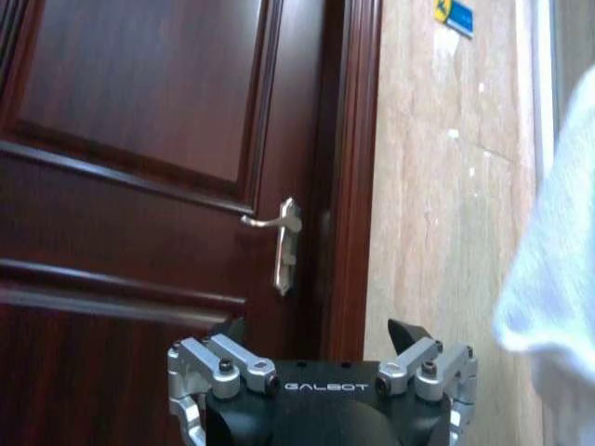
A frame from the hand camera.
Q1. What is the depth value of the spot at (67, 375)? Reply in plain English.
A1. From where the picture was taken, the spot at (67, 375) is about 18.7 in away.

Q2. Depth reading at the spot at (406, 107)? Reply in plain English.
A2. From the viewpoint of this photo, the spot at (406, 107) is 25.6 in away.

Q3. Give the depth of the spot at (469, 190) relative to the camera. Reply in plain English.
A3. From where the picture was taken, the spot at (469, 190) is about 27.3 in away.

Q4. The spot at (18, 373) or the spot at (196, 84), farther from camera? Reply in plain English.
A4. Checking the spot at (18, 373) against the spot at (196, 84), the farther from the camera turns out to be the spot at (196, 84).

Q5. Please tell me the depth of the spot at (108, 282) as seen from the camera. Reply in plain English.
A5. The spot at (108, 282) sits 20.0 in from the camera.

